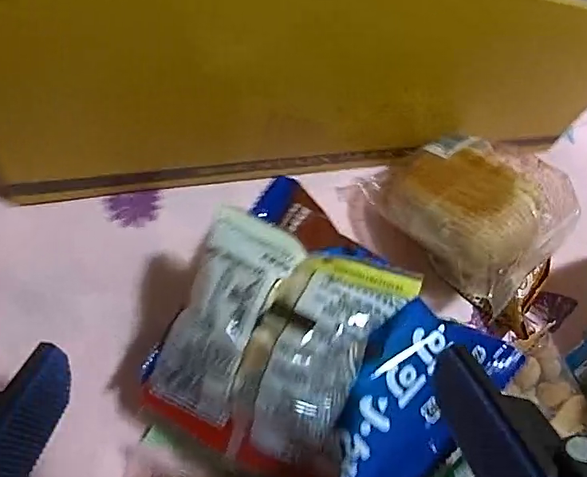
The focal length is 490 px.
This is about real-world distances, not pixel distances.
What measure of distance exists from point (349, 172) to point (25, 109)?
15.9 centimetres

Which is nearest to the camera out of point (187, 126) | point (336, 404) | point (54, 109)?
point (336, 404)

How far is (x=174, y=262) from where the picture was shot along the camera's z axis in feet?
0.685

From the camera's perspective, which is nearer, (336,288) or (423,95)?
(336,288)

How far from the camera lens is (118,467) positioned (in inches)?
6.48

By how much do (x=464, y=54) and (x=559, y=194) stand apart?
75mm

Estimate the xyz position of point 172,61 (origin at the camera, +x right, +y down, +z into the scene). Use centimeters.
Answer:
(-4.0, -5.9, 15.3)

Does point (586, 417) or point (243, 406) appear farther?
point (586, 417)

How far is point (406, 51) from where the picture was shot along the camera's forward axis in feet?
0.576

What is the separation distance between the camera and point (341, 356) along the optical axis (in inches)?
5.27

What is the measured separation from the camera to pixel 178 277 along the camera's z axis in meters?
0.206

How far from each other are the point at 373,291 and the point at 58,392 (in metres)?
0.090

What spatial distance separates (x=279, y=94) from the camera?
182mm

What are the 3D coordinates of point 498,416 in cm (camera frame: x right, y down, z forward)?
(3.9, 3.4, 8.4)

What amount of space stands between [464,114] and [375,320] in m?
0.138

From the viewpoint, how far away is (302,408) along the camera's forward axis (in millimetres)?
134

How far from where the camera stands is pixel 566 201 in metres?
0.196

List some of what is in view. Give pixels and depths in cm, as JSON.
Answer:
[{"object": "yellow box", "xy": [250, 62], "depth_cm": 16.2}]
